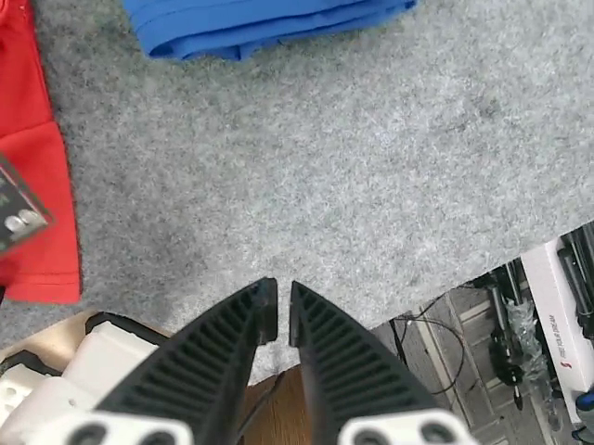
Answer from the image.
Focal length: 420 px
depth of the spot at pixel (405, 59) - 9.3 inches
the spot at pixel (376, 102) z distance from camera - 9.4 inches
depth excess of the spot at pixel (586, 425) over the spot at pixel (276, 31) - 31.0 inches
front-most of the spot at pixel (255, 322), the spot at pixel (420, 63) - the spot at pixel (255, 322)
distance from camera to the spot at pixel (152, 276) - 9.7 inches
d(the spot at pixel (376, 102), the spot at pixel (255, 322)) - 6.6 inches
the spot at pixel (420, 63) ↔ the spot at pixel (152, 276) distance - 7.7 inches
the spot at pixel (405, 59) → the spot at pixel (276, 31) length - 3.2 inches
